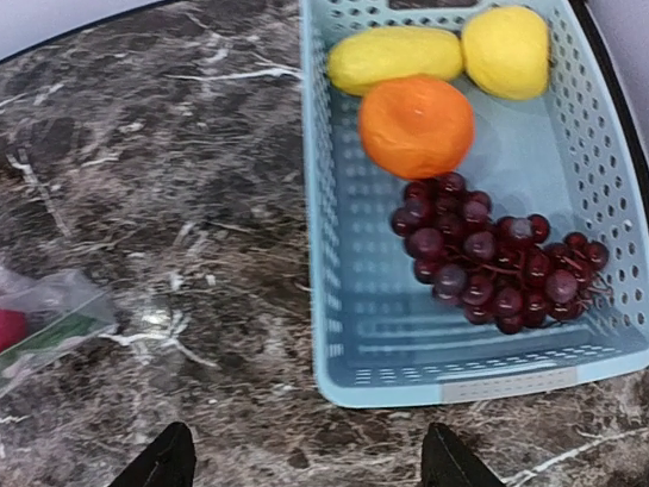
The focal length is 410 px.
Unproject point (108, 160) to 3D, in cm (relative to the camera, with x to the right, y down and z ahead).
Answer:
(-20.8, -8.1, 35.2)

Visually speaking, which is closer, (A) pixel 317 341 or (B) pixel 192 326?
(A) pixel 317 341

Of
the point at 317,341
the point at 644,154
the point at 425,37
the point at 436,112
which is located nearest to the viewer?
the point at 317,341

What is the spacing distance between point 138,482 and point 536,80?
327 millimetres

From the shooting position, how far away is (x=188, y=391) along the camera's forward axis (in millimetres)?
293

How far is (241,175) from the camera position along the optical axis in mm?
330

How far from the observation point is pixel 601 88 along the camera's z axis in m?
0.223

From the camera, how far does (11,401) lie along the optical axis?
30.6 cm

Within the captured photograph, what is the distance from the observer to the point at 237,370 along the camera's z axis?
292mm

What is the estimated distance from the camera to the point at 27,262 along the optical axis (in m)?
0.339

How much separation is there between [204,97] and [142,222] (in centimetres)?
13.0

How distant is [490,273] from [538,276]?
0.032 meters

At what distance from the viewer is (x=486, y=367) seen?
0.235 m

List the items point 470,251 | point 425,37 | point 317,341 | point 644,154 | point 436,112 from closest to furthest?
point 317,341 < point 470,251 < point 436,112 < point 425,37 < point 644,154

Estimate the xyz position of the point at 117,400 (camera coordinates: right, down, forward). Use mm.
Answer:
(-173, 134, 296)

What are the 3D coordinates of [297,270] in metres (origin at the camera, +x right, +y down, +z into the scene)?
(-0.021, 0.021, 0.306)

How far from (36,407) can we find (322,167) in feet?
1.140

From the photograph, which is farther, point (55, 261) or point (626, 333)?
point (55, 261)

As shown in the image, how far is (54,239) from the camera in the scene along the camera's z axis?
0.340 m

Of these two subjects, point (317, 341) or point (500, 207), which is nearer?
point (317, 341)

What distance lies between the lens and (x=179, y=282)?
12.37 inches

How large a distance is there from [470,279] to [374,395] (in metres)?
0.091

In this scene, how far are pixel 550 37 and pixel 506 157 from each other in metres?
0.113
